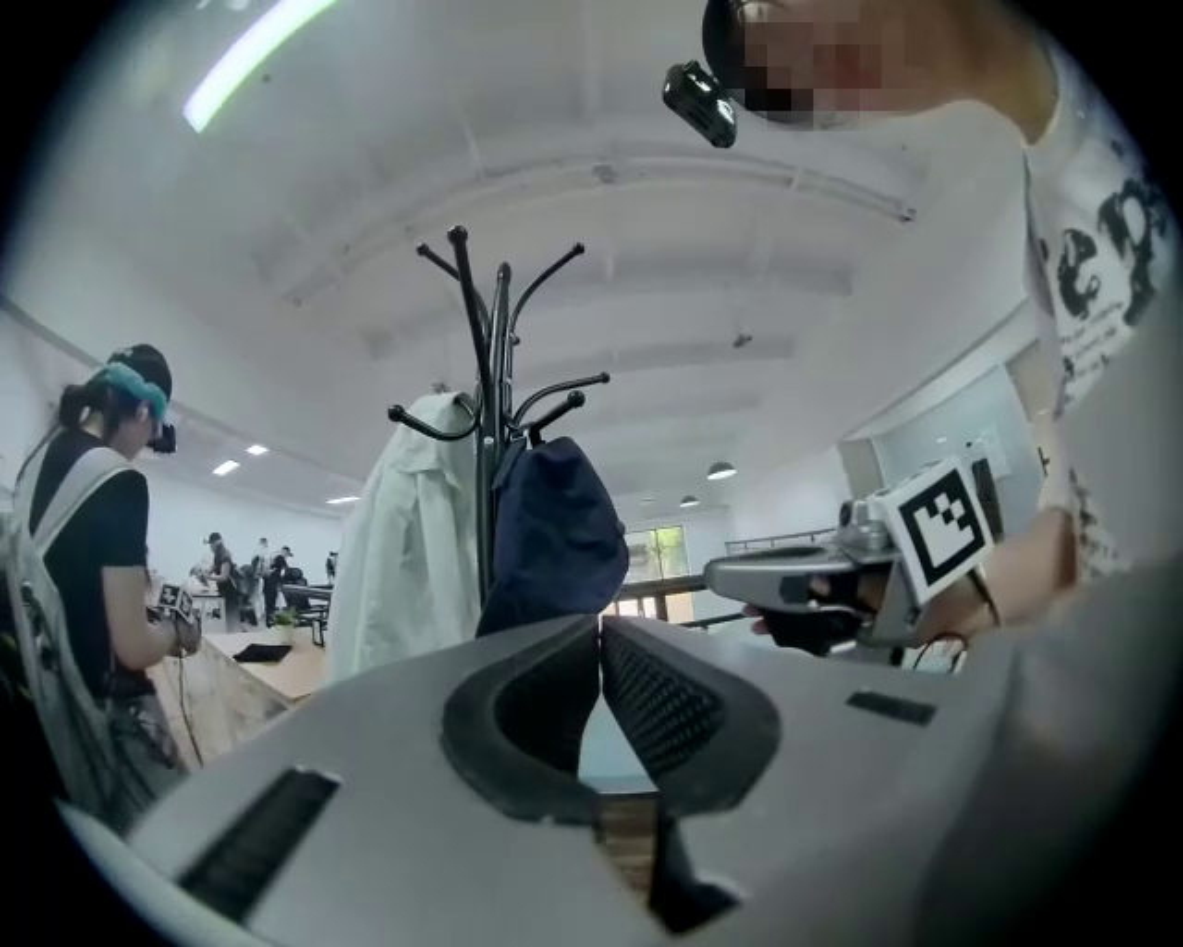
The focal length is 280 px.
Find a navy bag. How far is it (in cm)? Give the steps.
Pixel: (549, 526)
Edges: (496, 532), (627, 551)
Size in pixels = sqrt((627 - 496)**2 + (551 - 532)**2) = 132 px
Actual size ~ 13.3 cm
Depth = focal length * actual size / size in pixels = 280 * 13.3 / 132 = 28.2 cm
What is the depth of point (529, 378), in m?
3.790
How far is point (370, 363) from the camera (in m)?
2.767
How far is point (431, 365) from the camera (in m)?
3.074
